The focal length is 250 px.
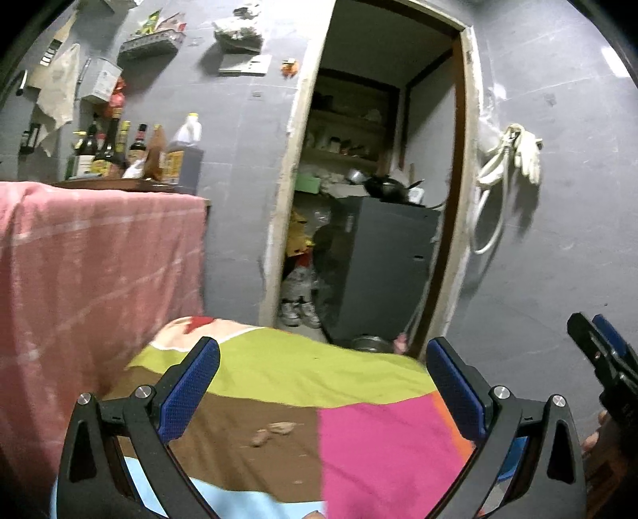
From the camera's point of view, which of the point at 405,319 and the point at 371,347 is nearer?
the point at 371,347

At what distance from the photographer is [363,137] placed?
189.4 cm

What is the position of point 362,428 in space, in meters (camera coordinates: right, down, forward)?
(0.051, 0.193, 0.247)

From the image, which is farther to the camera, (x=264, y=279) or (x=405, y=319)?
(x=405, y=319)

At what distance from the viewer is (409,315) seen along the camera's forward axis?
1311 mm

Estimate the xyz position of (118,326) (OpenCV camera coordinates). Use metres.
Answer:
(-0.306, 0.087, 0.270)

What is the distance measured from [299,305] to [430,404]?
140.1 centimetres

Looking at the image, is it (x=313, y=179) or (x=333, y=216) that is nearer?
(x=333, y=216)

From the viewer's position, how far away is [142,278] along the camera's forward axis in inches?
13.24

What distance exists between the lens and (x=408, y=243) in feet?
4.003

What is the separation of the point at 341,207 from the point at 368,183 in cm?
22.3

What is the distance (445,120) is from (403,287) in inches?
42.84

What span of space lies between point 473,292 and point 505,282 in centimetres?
18.1

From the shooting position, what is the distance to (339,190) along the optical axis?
1897 mm

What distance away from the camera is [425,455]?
202 mm

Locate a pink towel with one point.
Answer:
(96,272)

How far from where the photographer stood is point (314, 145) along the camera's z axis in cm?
185.8

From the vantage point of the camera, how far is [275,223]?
2.465 ft
